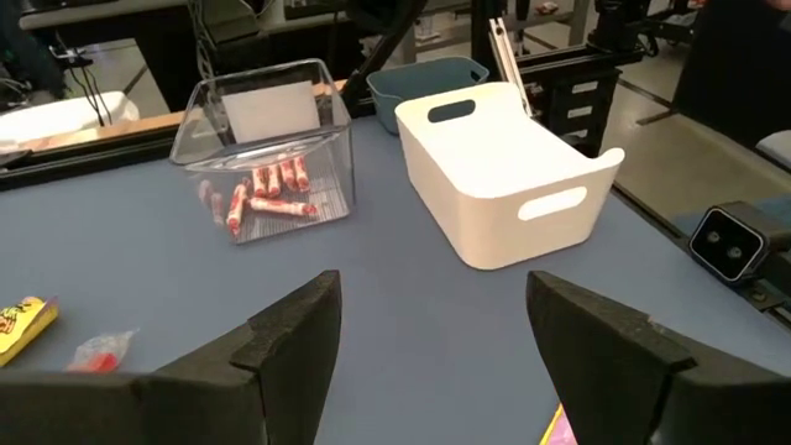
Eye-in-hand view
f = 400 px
In the hand cam, gripper up or down to aim squarely at the yellow packet @ (26,317)? -> Head down to aim at the yellow packet @ (26,317).
Can you tell me the distance from the gripper's fingers to the pink-and-white candy stick @ (300,209), in centimeters? -> Roughly 30.0cm.
You're trying to reach the white bin @ (512,190). Move left or right? -> right
What's the horizontal offset of the yellow packet @ (26,317) from the tool tip in this view, in centimeters? -> Looks like 30.9cm left.
how much further forward from the jaw tips to the white bin @ (512,190)
(in centimeters) -> 17.7cm forward.
